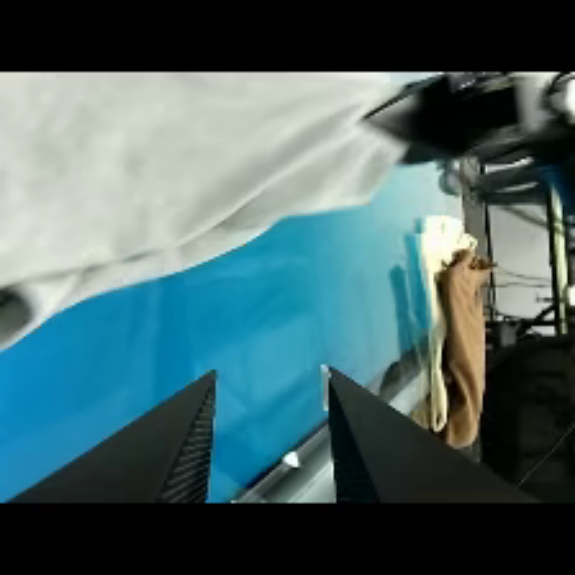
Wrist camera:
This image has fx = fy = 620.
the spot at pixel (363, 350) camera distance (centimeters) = 73
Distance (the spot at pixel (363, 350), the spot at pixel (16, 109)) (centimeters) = 50
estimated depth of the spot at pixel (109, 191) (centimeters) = 38
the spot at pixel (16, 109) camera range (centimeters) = 33
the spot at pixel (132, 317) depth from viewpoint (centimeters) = 41
